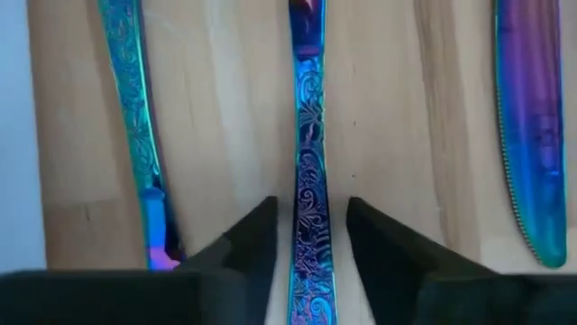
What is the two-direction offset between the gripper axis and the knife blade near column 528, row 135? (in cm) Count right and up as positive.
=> 6.9, 3.0
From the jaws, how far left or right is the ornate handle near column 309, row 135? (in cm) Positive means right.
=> -0.4
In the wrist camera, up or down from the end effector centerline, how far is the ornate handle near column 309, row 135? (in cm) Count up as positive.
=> 3.0
